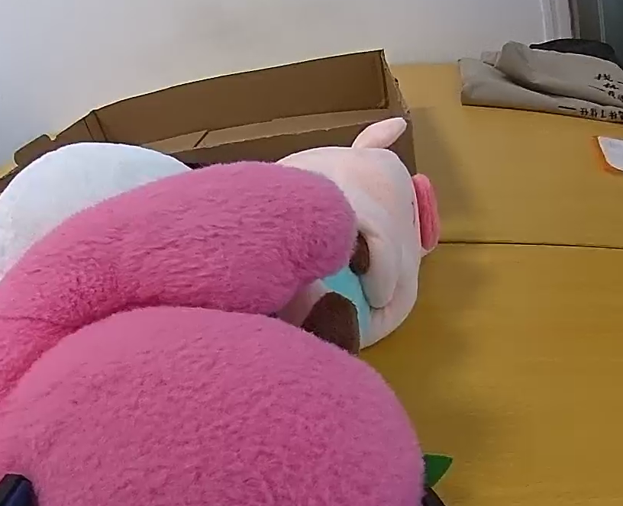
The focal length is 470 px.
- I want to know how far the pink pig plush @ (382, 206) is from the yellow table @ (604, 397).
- 5.7 inches
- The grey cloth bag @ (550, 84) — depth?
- 23.6 inches
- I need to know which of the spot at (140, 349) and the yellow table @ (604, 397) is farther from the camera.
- The yellow table @ (604, 397)
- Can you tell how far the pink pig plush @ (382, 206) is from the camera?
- 8.7 inches
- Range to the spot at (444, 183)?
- 16.4 inches
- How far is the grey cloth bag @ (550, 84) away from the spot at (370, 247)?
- 22.6 inches
